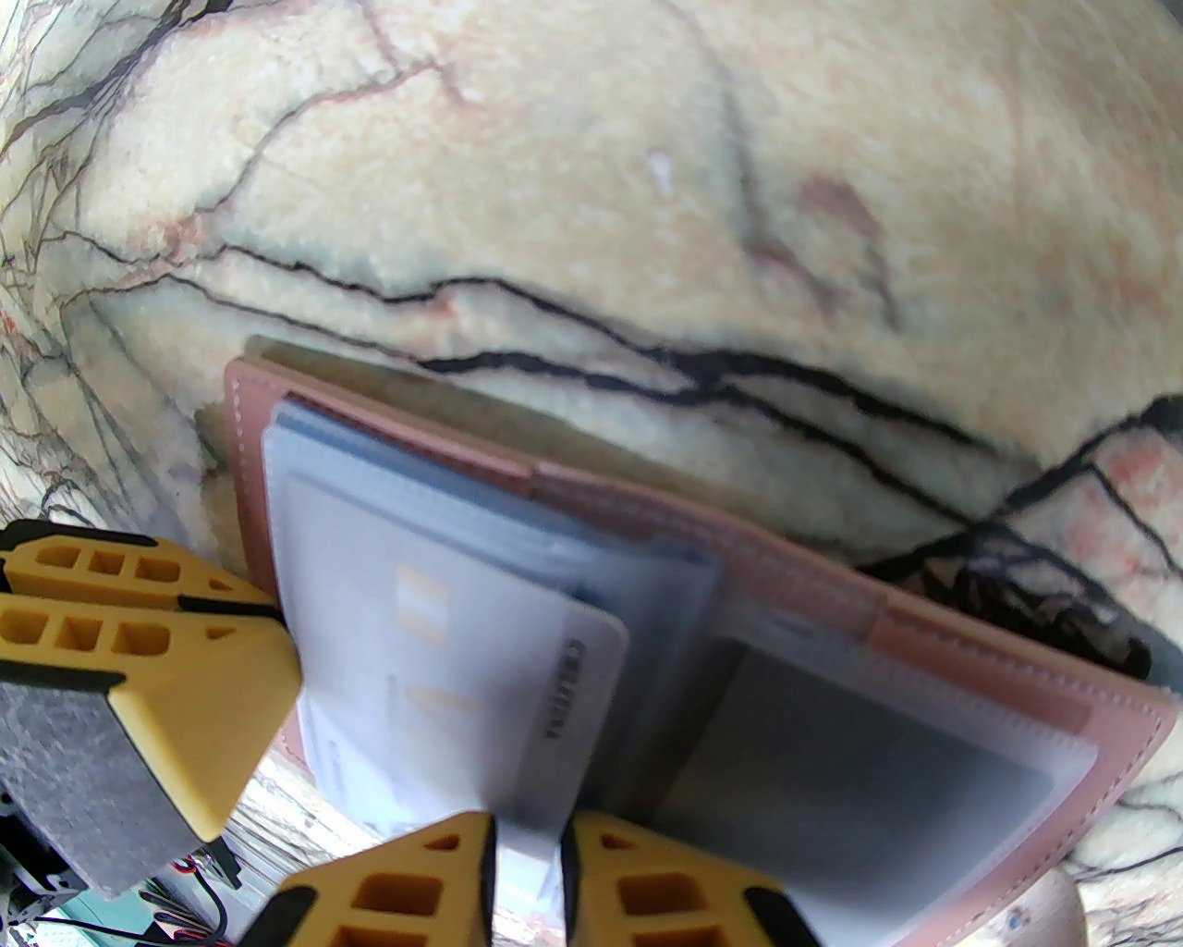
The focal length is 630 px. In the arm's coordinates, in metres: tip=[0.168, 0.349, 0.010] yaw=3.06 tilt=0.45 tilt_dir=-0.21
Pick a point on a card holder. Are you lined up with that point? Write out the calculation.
Card holder: at (770, 570)
Going straight down, the gripper lands at: (549, 786)
Offset right in the picture ≈ 0.024 m
Offset up in the picture ≈ 0.045 m
Picture right, in the arm's axes = (cos(yaw), sin(yaw)) = (cos(3.06), sin(3.06)) = (-0.997, 0.082)
Picture up, in the arm's axes = (-sin(yaw), cos(yaw)) = (-0.082, -0.997)
Move = offset right × picture right + offset up × picture up = 0.024 × (-0.997, 0.082) + 0.045 × (-0.082, -0.997) = (-0.028, -0.043) m
New position = tip + move = (0.168, 0.349) + (-0.028, -0.043) = (0.140, 0.306) m
Distance to move = √((-0.028)² + (-0.043)²) = 0.051 m
Lined up (within 0.02 m)? 0.051 ≥ 0.02, so no
